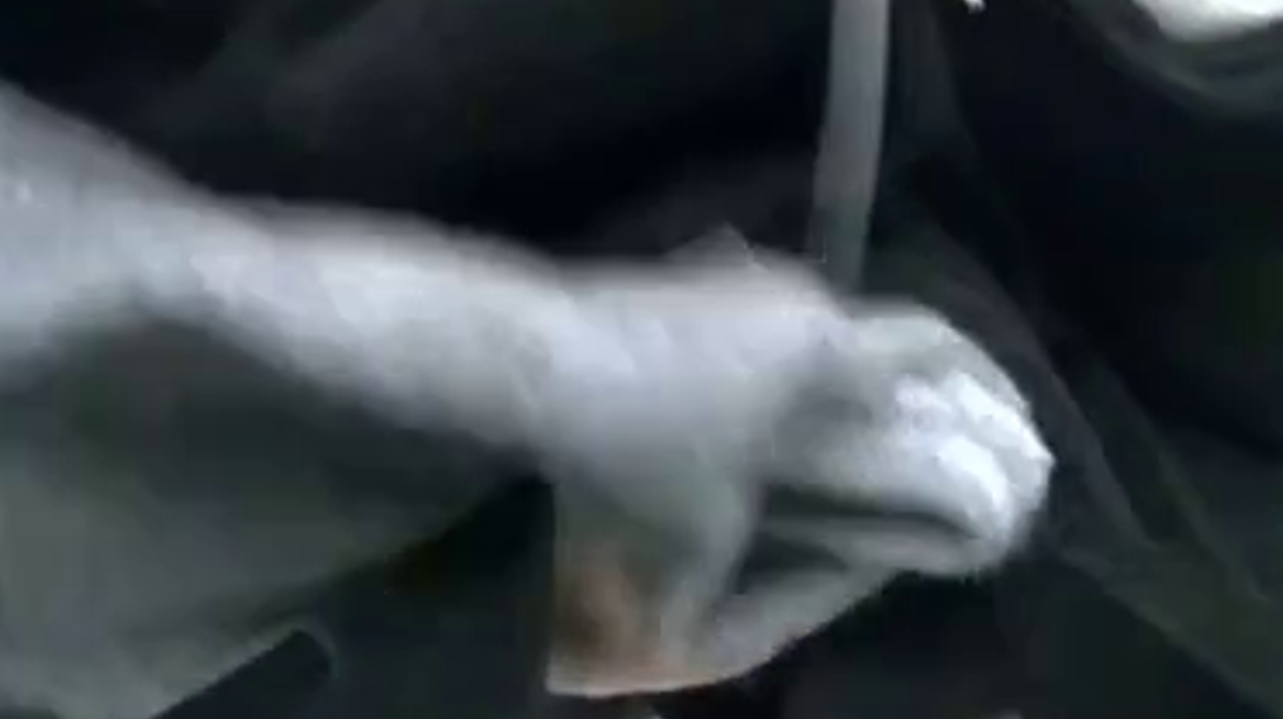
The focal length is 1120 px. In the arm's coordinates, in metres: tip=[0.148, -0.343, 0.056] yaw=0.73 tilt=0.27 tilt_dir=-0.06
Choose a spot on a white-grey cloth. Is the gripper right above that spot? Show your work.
White-grey cloth: pixel (5, 402)
Where the gripper would land: (771, 536)
Offset right in the picture: about -0.063 m
Offset up in the picture: about 0.023 m
Picture right, in the arm's axes = (cos(yaw), sin(yaw)) = (cos(0.73), sin(0.73)) = (0.745, 0.667)
Picture up, in the arm's axes = (-sin(yaw), cos(yaw)) = (-0.667, 0.745)
Move = offset right * picture right + offset up * picture up = -0.063 * (0.745, 0.667) + 0.023 * (-0.667, 0.745) = (-0.062, -0.025) m
Target = tip + move = (0.148, -0.343) + (-0.062, -0.025) = (0.086, -0.368) m
Distance to move = sqrt((-0.062)^2 + (-0.025)^2) = 0.067 m
Lined up (within 0.02 m)? 0.067 >= 0.02, so no
